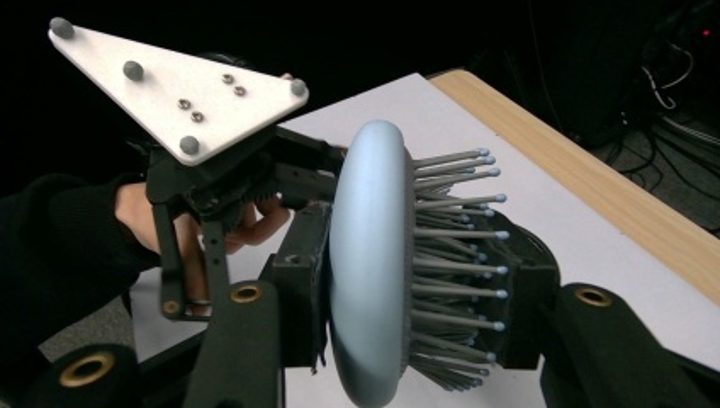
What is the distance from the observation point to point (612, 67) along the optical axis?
119.3cm

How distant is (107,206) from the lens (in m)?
0.238

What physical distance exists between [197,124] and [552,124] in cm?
157.8

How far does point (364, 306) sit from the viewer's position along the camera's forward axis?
70mm

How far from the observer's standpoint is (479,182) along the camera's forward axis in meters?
0.463

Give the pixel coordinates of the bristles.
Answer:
(454, 262)

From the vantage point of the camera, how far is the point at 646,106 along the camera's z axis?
1354 millimetres

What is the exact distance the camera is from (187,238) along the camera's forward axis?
19.3 cm

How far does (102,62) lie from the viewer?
5.66 inches

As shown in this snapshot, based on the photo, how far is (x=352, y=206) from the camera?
0.244ft

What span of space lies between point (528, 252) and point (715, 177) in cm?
172.7

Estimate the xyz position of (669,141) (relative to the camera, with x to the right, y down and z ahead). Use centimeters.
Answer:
(121.0, -24.1, 142.7)

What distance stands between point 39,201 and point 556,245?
45.0 cm

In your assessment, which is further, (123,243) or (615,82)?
(615,82)

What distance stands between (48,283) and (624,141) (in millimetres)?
1765

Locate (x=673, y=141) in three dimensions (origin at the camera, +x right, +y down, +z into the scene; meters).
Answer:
(1.222, -0.241, 1.426)

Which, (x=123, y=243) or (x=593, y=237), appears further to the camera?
(x=593, y=237)

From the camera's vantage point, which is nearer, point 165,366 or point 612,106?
point 165,366
